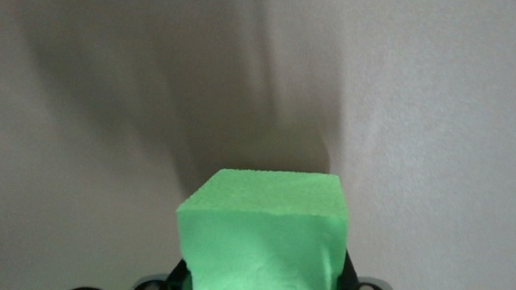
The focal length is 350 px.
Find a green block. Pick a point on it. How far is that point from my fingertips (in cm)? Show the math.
Where the fingertips would meet: at (270, 269), depth ≈ 16.4 cm
Green block: at (264, 234), depth ≈ 12.1 cm
Forward = object depth - fingertip depth = 12.1 - 16.4 = -4.3 cm
Right of the fingertips ≈ 0.1 cm
Down from the fingertips ≈ -2.8 cm
Total distance = √(forward² + right² + down²) = √((-4.3)² + 0.1² + (-2.8)²) = 5.1 cm
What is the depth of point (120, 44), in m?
0.168
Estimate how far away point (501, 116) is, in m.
0.172
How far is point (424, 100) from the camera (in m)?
0.171
